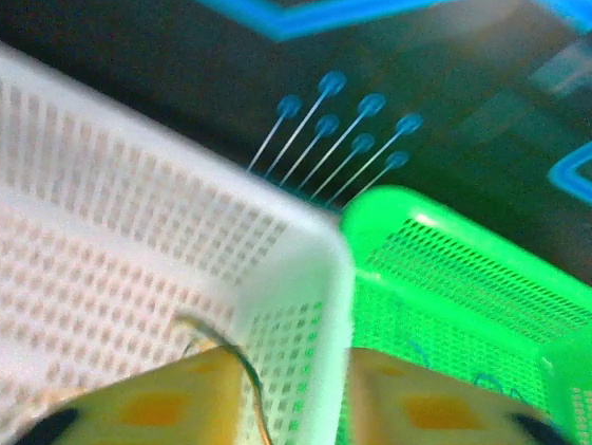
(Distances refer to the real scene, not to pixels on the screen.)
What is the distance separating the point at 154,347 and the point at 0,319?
9.7 cm

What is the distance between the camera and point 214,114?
14.25 inches

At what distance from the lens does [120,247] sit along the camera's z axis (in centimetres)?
30.4

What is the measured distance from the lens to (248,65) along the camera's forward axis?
31.3 cm

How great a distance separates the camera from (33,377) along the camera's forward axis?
0.249 metres

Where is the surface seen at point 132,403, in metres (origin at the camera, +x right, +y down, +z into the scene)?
(-0.027, 0.030, 0.068)

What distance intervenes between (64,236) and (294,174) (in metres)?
0.211

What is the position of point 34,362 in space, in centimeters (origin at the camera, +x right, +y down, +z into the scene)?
(-16.4, 8.7, 25.3)

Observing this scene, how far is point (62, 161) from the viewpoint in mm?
265

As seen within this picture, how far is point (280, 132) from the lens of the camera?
368mm

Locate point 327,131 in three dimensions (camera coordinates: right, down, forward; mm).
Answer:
(27, -79, 358)

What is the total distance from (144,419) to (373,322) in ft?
1.093

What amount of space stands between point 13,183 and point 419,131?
312 mm

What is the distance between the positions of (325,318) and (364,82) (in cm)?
17.8

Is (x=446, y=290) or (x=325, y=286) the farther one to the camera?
(x=446, y=290)

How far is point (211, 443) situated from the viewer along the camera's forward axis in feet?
0.201

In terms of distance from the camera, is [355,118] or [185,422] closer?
[185,422]

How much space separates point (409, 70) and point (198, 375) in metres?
0.280

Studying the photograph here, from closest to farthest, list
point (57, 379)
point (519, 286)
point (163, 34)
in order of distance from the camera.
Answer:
point (57, 379) → point (163, 34) → point (519, 286)

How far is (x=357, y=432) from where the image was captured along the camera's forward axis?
79 millimetres

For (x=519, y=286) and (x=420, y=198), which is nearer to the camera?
(x=420, y=198)

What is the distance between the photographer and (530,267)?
37.6 cm

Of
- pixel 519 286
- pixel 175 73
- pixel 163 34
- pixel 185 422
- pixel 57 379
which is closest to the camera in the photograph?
pixel 185 422
